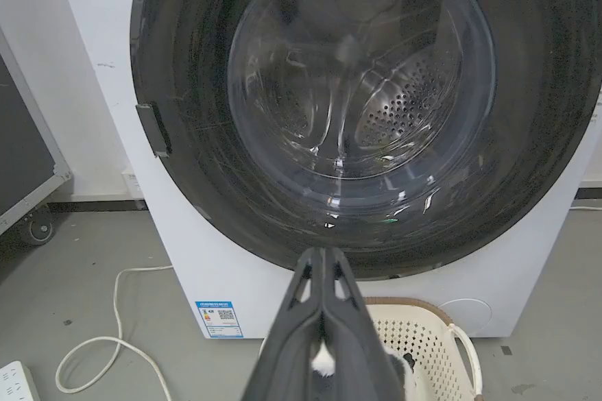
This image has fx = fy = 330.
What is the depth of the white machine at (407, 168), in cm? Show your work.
Actual size ≈ 59.8 cm
Edges: (134, 168), (585, 168)
Apparent size = 585 − 134 = 451 px
Depth = focal length × actual size ÷ apparent size = 330 × 59.8 ÷ 451 = 43.8 cm
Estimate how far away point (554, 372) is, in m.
0.621
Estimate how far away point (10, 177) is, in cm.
87.8
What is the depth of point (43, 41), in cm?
84.3
